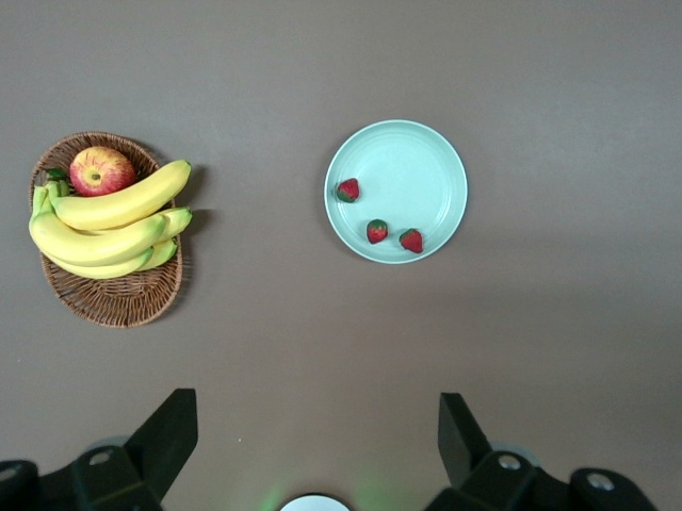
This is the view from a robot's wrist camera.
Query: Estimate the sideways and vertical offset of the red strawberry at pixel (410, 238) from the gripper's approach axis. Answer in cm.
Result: 10.3 centimetres to the right and 5.5 centimetres up.
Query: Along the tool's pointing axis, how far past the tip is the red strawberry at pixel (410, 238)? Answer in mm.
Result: About 425 millimetres.
